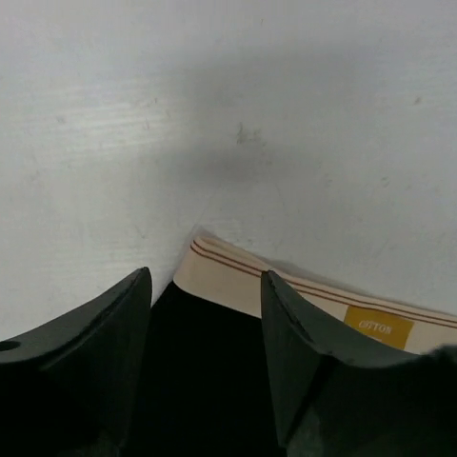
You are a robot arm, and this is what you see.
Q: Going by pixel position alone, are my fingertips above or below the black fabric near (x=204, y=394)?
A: above
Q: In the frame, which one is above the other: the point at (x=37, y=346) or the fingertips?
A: the fingertips
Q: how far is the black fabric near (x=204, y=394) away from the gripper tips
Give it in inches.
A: 6.9
